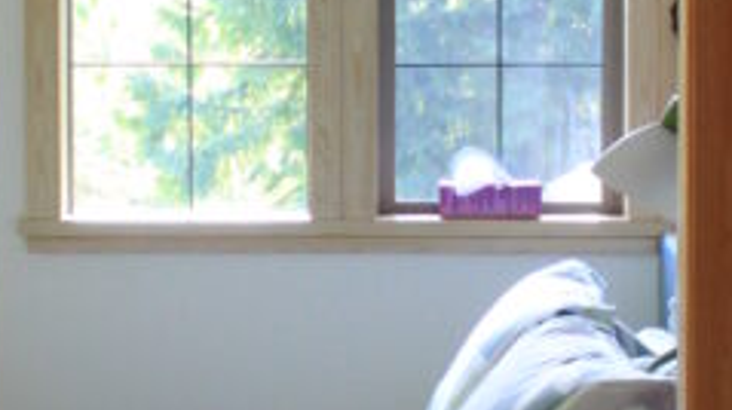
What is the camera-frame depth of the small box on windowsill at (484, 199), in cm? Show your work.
Edges: (438, 201), (543, 201)
True span across the line of sight ≈ 27.2 cm
Span in pixels = 543 - 438 = 105 px
Focal length ≈ 2230 px
Distance from the camera = focal length × true span / span in pixels = 2230 × 27.2 / 105 = 577.7 cm
